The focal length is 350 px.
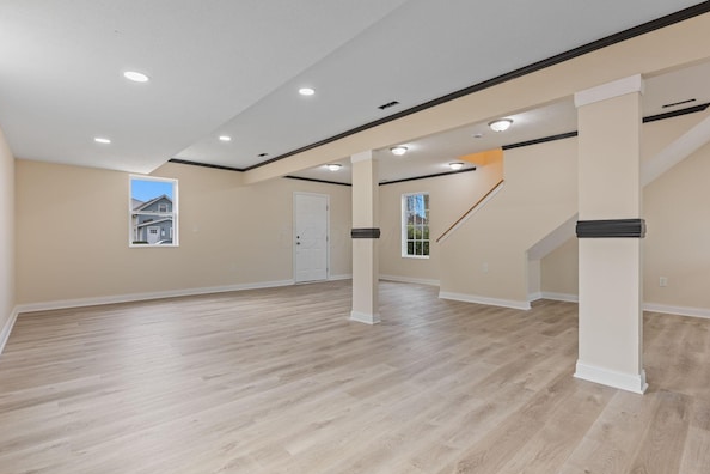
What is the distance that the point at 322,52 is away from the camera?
8.01 ft

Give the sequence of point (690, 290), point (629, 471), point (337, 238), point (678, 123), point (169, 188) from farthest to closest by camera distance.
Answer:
point (337, 238) > point (169, 188) > point (690, 290) > point (678, 123) > point (629, 471)

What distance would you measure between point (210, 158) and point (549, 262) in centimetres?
652

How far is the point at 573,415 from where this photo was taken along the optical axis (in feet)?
7.27

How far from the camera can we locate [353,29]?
2.17 meters

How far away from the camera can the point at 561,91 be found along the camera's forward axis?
2.91 metres

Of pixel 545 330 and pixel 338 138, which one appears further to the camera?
pixel 338 138

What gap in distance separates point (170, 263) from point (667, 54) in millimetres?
7387

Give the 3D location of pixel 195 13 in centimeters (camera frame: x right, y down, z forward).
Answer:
(-92, -128, 200)

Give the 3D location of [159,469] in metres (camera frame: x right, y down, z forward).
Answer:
(-0.95, 1.13, 1.70)

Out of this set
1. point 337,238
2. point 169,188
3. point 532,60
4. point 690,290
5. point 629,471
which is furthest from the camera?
point 337,238

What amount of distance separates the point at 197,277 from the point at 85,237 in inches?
77.9

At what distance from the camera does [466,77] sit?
10.6 feet

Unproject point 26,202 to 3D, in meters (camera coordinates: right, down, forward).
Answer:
(-5.06, -0.53, 5.38)

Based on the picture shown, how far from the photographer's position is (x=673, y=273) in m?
5.03

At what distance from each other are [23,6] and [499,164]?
281 inches

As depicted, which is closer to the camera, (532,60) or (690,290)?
(532,60)

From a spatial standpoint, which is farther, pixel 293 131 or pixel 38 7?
pixel 293 131

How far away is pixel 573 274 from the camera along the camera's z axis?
6.00 m

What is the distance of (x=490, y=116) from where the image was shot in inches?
130

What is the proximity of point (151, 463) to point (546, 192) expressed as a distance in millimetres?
5470

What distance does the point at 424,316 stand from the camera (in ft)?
16.4

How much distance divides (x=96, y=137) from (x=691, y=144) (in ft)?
24.4
